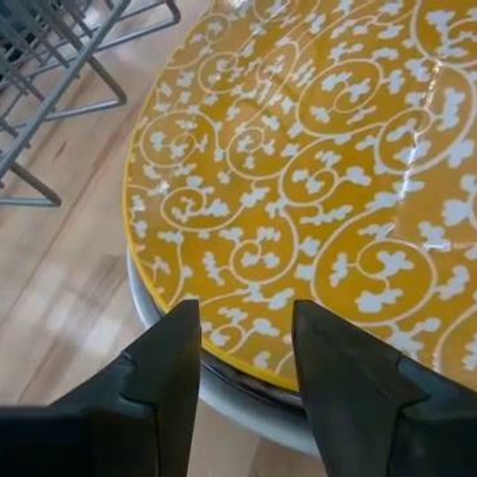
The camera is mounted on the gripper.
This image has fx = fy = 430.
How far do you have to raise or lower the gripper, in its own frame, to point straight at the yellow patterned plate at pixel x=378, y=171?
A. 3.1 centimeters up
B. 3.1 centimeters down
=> A. 3.1 centimeters up
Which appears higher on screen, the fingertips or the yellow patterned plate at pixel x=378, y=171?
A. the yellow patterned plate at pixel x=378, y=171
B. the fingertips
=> A. the yellow patterned plate at pixel x=378, y=171
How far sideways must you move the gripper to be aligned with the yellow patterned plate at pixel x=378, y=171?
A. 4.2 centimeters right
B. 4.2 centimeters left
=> A. 4.2 centimeters right
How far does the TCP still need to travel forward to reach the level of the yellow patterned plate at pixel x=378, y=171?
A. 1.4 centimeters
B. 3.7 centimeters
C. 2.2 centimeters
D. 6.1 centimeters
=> B. 3.7 centimeters
